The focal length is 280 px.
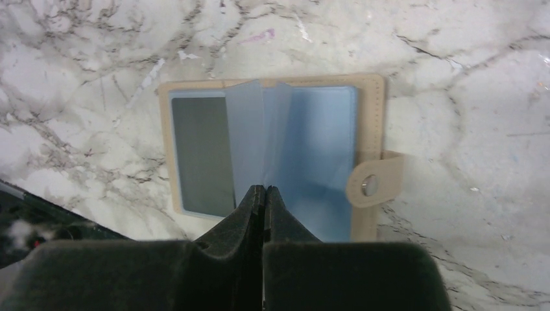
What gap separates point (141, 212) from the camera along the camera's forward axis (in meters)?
0.259

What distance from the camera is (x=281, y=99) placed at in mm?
165

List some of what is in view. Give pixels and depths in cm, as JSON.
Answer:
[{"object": "dark credit card", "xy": [201, 155], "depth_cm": 20.1}]

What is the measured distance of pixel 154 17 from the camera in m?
0.203

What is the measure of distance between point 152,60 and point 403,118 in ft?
0.594

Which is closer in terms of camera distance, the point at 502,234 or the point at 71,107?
the point at 502,234

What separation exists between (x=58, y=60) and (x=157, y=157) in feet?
0.467

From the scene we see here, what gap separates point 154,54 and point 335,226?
17.9 centimetres

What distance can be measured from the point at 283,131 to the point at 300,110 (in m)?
0.016

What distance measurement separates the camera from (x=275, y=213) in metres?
0.101

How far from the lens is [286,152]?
17.3 cm

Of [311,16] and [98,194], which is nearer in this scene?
[311,16]

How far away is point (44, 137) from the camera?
299 mm

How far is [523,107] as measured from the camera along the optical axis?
0.127 m

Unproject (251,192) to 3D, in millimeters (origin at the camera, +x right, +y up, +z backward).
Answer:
(-12, -16, -130)

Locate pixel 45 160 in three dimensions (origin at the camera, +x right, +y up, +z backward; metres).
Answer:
(-0.257, -0.004, -0.309)

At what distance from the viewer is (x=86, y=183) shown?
0.936 feet
